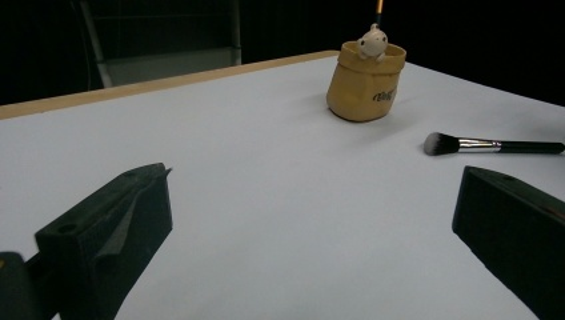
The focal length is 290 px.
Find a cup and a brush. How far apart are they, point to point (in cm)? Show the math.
Cup: pixel (364, 86), depth ≈ 32.1 cm
Brush: pixel (441, 143), depth ≈ 29.3 cm
Difference in the image plane ≈ 9.6 cm
Depth difference = 32.1 − 29.3 = 2.8 cm
Total distance = √(difference in the image plane² + depth difference²) = √(9.6² + 2.8²) = 10.0 cm
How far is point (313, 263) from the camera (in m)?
0.185
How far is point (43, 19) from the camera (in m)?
1.254
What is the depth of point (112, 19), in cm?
137.7
